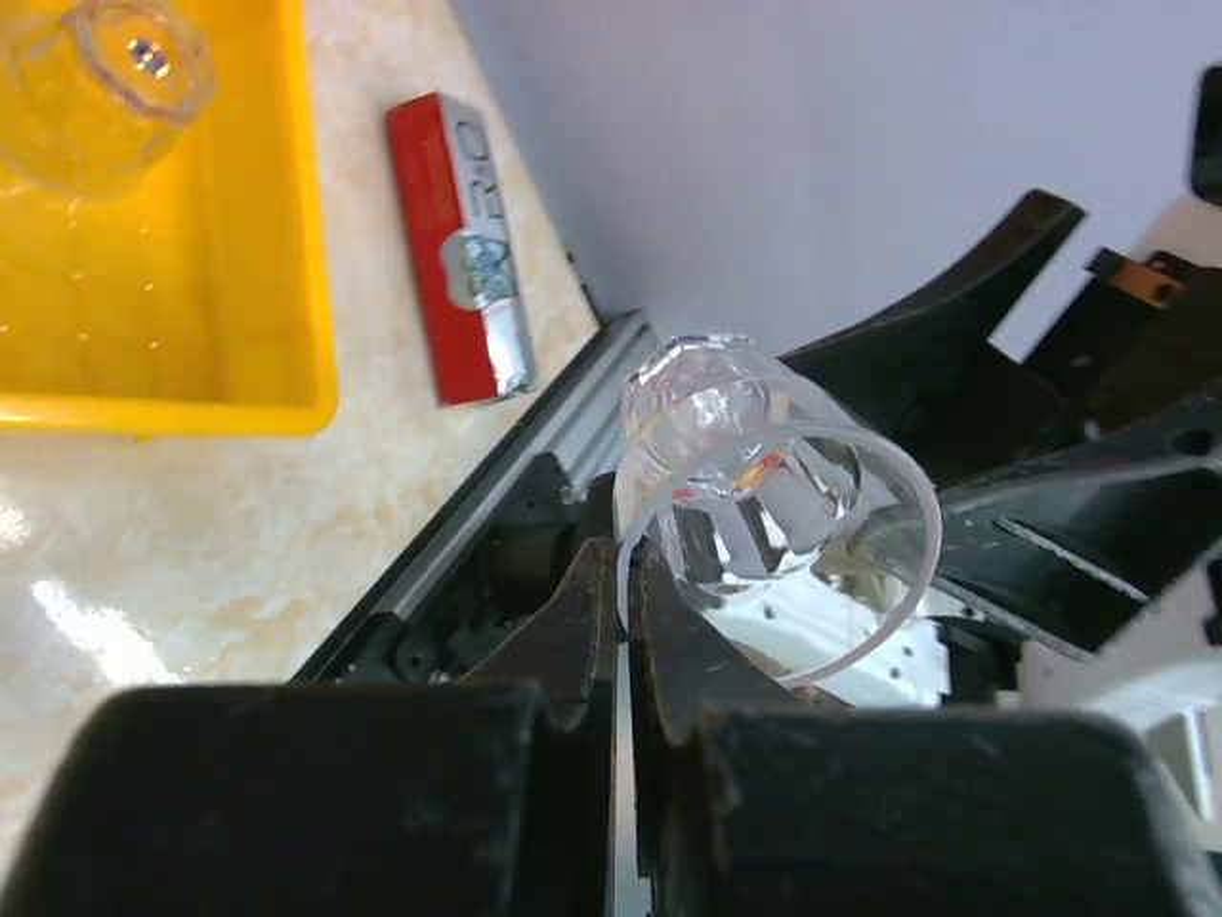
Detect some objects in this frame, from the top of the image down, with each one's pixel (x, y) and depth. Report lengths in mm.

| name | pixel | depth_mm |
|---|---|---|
| red rectangular box | [442, 157] | 444 |
| yellow plastic tray | [195, 300] | 341 |

